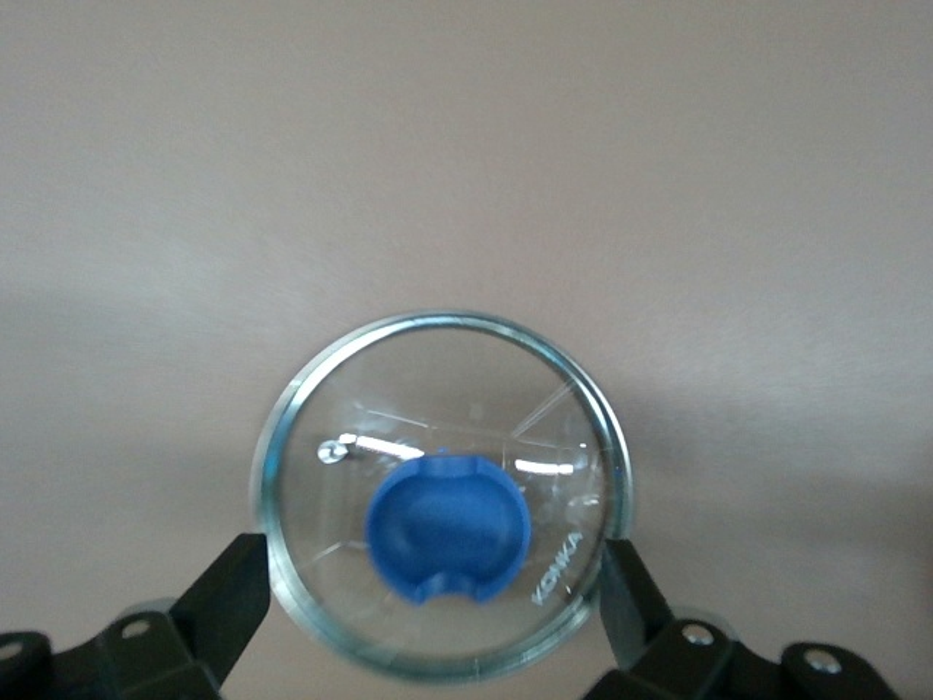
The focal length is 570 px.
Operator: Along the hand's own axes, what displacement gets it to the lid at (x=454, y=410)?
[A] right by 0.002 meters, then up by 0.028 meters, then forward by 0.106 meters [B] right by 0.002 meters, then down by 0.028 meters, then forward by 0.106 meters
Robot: [A]
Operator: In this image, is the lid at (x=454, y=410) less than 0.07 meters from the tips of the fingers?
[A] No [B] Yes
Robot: [A]
